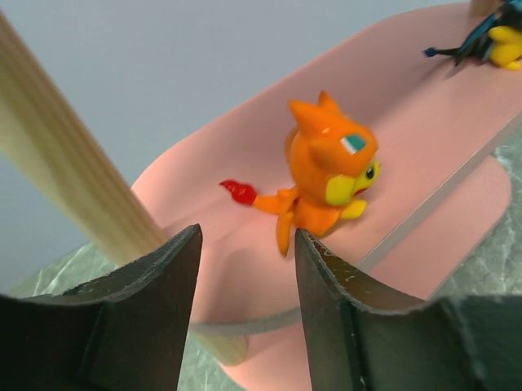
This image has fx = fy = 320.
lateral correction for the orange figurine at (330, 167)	Right.
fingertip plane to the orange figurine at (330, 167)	0.6 in.
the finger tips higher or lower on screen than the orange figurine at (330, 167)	Lower.
